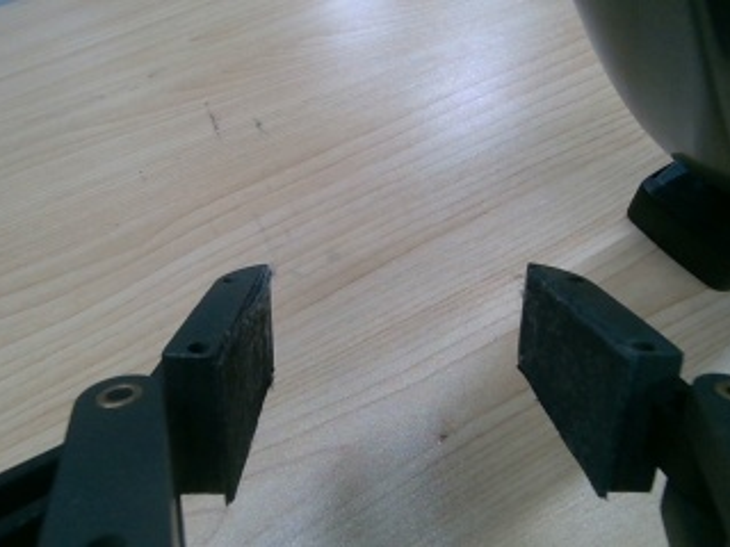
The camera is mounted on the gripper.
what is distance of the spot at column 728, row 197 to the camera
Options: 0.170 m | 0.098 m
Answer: 0.170 m
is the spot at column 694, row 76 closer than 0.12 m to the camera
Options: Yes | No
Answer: Yes
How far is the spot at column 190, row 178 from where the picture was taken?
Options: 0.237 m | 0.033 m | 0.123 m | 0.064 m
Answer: 0.237 m
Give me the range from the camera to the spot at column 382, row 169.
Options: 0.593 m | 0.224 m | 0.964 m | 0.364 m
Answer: 0.224 m
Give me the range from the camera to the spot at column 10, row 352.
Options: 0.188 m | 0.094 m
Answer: 0.188 m
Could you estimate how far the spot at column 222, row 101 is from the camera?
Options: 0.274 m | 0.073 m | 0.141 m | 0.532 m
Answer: 0.274 m
